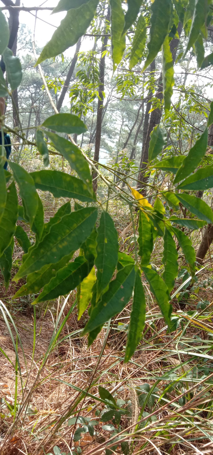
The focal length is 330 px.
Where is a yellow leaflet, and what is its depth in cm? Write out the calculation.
Location: (86, 292)
Edges: (78, 320), (93, 267)
Size in the image = √((93 − 78)² + (320 − 267)²) = 55 px
True size ≈ 6.0 cm
Distance from the camera = focal length × true size ÷ size in the image = 330 × 6.0 ÷ 55 = 36.0 cm
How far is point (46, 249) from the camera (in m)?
0.27
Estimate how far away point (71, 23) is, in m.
0.31
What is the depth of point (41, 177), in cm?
28.5
